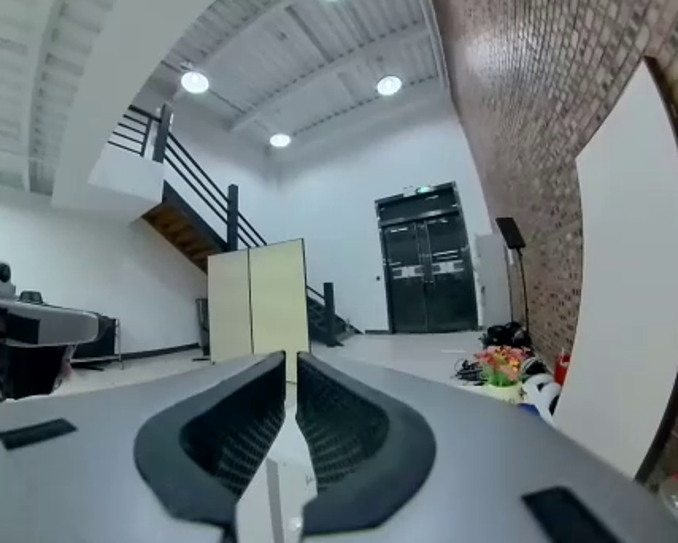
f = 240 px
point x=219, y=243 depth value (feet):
13.0
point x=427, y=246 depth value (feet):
17.8
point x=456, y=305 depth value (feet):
16.8
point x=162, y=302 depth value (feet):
12.5
